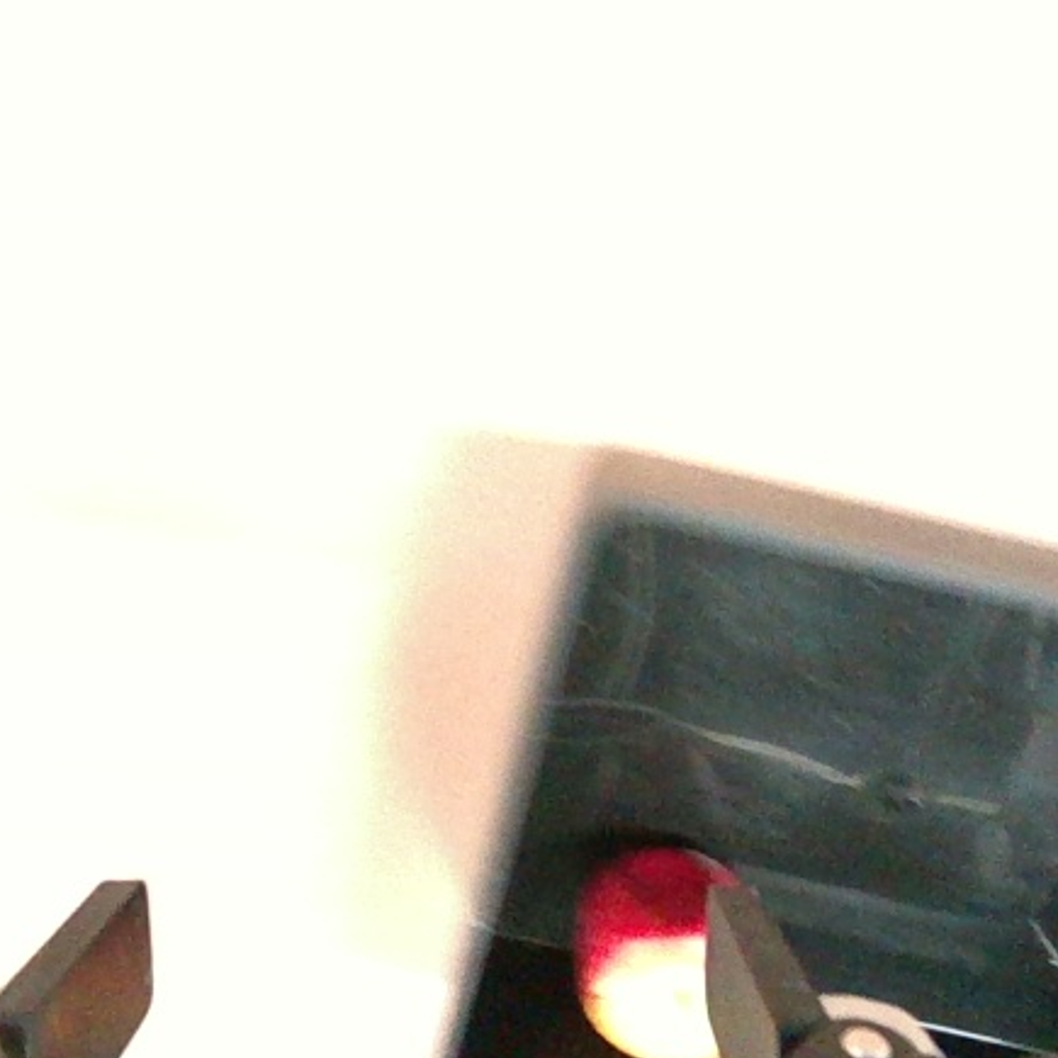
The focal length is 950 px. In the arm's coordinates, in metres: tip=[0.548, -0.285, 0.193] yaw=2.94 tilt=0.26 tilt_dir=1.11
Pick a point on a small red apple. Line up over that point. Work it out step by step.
Small red apple: at (643, 901)
Going straight down, the gripper lands at: (494, 564)
Error right in the image: about 0.056 m
Error up in the image: about -0.123 m
Image right, in the arm's axes = (cos(yaw), sin(yaw)) = (cos(2.94), sin(2.94)) = (-0.980, 0.200)
Image up, in the arm's axes = (-sin(yaw), cos(yaw)) = (-0.200, -0.980)
Move = error right * image right + error up * image up = 0.056 * (-0.980, 0.200) + (-0.123) * (-0.200, -0.980) = (-0.030, 0.132) m
Goal = tip + move = (0.548, -0.285) + (-0.030, 0.132) = (0.518, -0.153) m
Distance to move = sqrt((-0.030)^2 + 0.132^2) = 0.135 m
Already lined up (within 0.02 m)? 0.135 >= 0.02, so no
